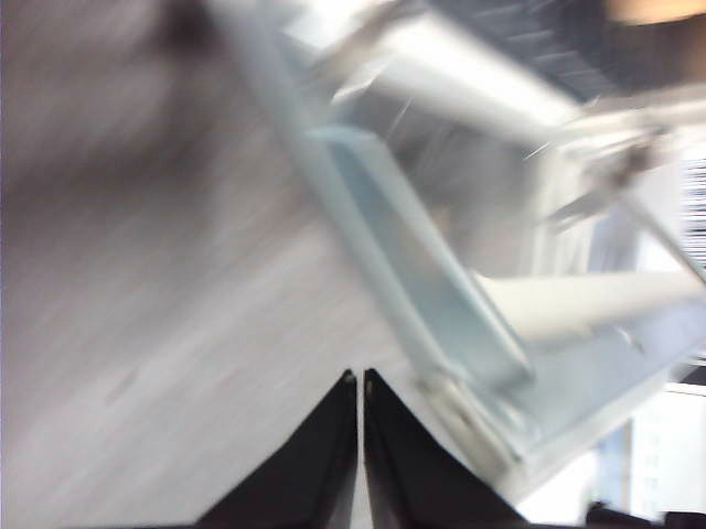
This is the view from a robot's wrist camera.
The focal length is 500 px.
[request] The spot at pixel (338, 451) — depth?
[a] 8.3 centimeters
[b] 12.7 centimeters
[reply] a
[request] Camera distance of the spot at pixel (143, 117)?
[a] 2.9 centimeters
[b] 18.1 centimeters
[c] 5.4 centimeters
[d] 9.9 centimeters
[reply] b
[request] Please tell me the depth of the spot at pixel (230, 229) as seen from the camera.
[a] 5.7 centimeters
[b] 20.8 centimeters
[c] 10.8 centimeters
[reply] b
[request] How much distance separates the camera from the spot at pixel (279, 417)?
[a] 23.1 centimeters
[b] 12.1 centimeters
[reply] a
